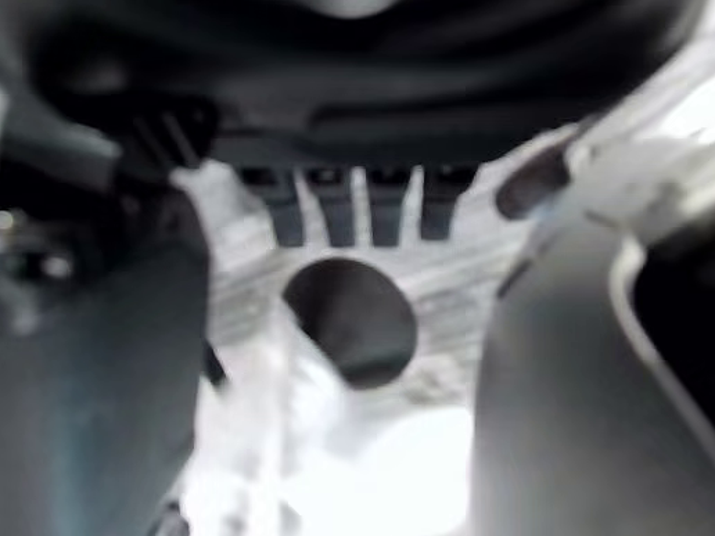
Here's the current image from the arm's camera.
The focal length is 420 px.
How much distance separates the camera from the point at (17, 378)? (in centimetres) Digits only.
8.3
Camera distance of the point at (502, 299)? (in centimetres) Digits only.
11.7
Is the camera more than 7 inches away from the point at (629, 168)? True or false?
false
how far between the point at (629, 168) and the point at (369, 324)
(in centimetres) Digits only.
55.3
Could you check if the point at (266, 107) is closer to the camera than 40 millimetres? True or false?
false
